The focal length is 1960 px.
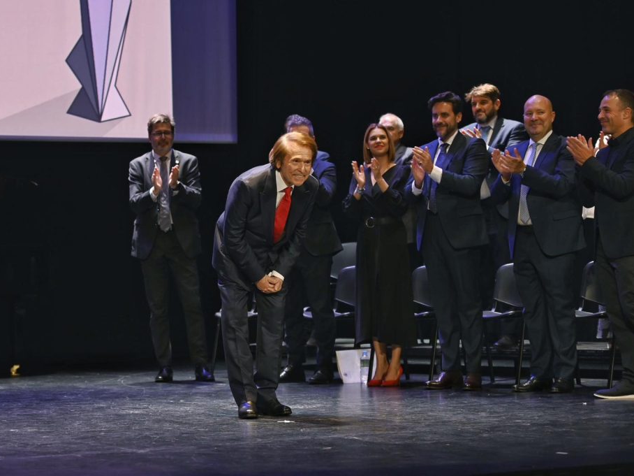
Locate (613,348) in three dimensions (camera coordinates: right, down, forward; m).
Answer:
(1.57, 0.58, 10.36)

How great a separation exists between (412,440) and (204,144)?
25.7 feet

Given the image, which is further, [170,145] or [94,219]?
[94,219]

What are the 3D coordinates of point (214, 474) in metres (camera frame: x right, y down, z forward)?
(-0.31, 0.72, 5.99)

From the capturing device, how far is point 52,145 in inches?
558

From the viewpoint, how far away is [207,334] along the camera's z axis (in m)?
15.0

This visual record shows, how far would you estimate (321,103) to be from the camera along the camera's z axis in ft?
49.6

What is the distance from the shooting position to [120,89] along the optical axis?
13.5 metres

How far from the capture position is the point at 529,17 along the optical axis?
14.1m

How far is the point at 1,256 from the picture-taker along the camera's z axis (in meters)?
12.4

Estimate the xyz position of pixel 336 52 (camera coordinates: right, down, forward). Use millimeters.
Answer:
(154, -1428, 15130)

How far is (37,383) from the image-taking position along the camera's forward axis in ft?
38.3

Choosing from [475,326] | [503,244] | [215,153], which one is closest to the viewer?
[475,326]

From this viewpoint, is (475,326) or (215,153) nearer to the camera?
(475,326)

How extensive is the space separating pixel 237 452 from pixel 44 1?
709 cm

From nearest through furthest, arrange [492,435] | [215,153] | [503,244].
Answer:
[492,435]
[503,244]
[215,153]

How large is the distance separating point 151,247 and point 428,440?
4.62m

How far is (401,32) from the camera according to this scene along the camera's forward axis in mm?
15016

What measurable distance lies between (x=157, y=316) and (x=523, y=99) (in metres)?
3.76

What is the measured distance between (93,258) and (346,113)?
2.31 metres

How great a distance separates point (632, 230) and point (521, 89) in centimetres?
511

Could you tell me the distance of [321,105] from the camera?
15.1 metres

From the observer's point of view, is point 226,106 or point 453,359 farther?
point 226,106
